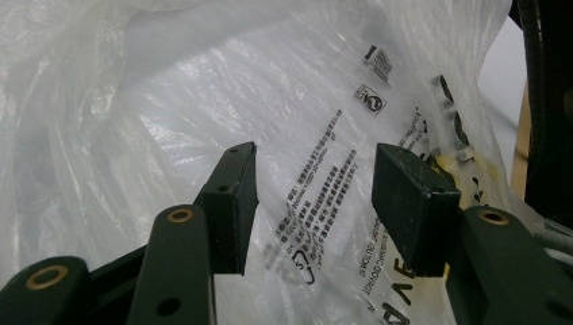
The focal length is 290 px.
Looking at the point at (447, 188) and the point at (93, 222), the one further back is the point at (93, 222).
Taking depth into account, the point at (60, 83) and the point at (392, 262) are 18.3 centimeters apart.
Ranking the point at (384, 114) and the point at (342, 302) by depth, the farther comes out as the point at (384, 114).
Relative to the camera, the point at (20, 61) sits at a depth of 11.6 centimeters.
In the comparison between the point at (392, 262) and the point at (60, 83), the closer to the camera is the point at (60, 83).
